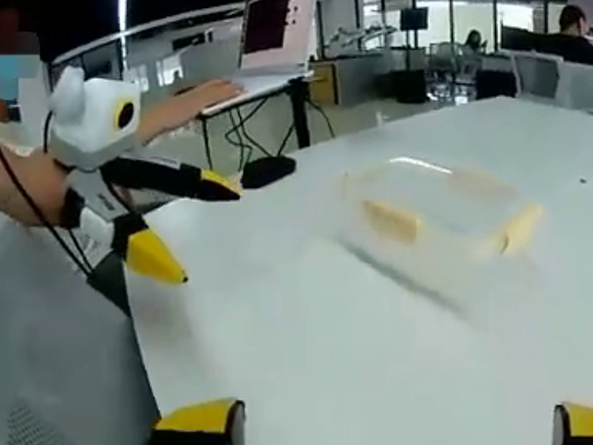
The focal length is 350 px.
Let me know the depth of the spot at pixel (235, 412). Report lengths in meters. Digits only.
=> 0.097
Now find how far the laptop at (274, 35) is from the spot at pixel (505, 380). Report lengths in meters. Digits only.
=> 0.837
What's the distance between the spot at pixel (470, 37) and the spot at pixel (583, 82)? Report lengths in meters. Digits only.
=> 4.844
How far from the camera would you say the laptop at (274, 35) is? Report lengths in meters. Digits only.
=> 0.774
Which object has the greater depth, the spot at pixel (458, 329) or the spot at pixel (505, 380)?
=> spot at pixel (458, 329)
